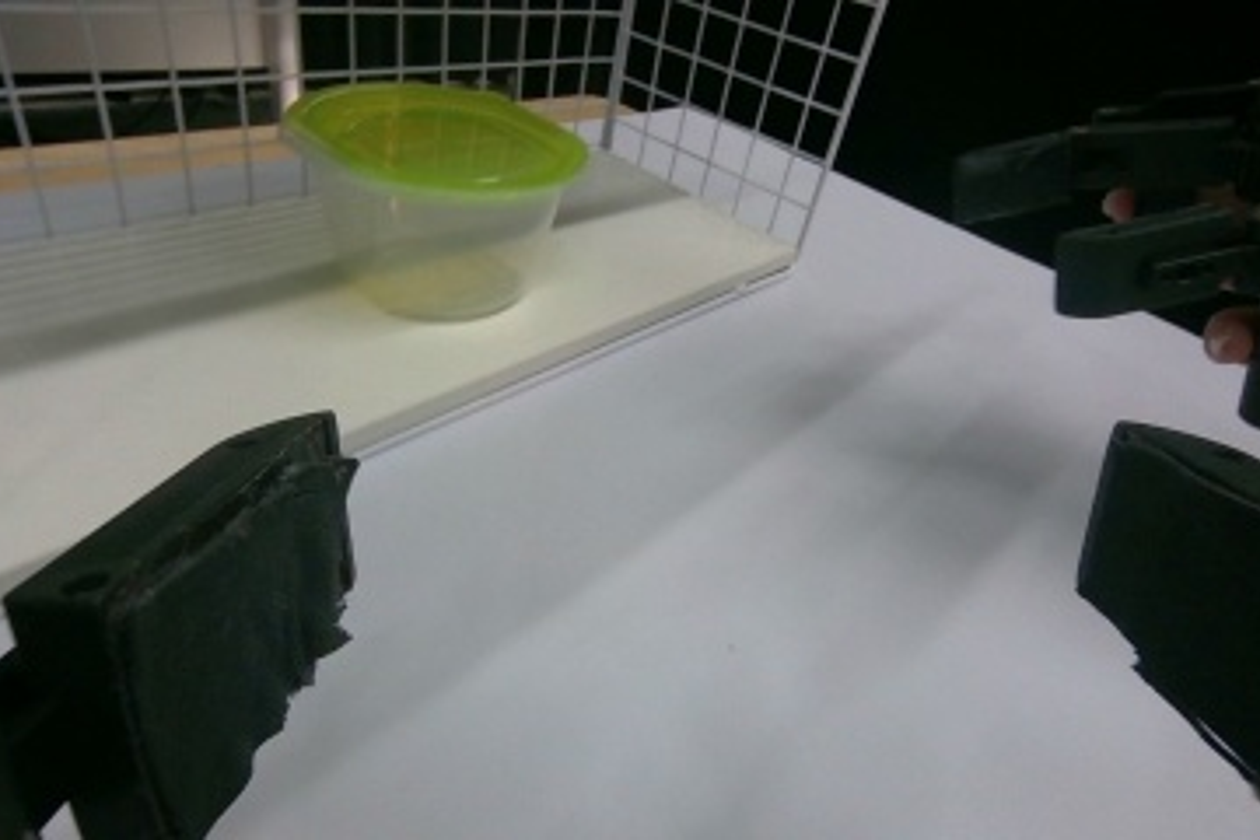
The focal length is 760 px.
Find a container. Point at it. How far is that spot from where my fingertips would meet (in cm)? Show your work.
Where the fingertips would meet: at (708, 471), depth ≈ 11.4 cm
Container: at (432, 197), depth ≈ 24.7 cm
Ahead = object depth − fingertip depth = 24.7 − 11.4 = 13.3 cm
Right of the fingertips ≈ -7.9 cm
Down from the fingertips ≈ -8.0 cm
Distance = √(ahead² + right² + down²) = √(13.3² + (-7.9)² + (-8.0)²) = 17.4 cm
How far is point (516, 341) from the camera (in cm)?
29.7
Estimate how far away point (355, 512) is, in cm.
23.1
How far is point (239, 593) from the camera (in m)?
0.068
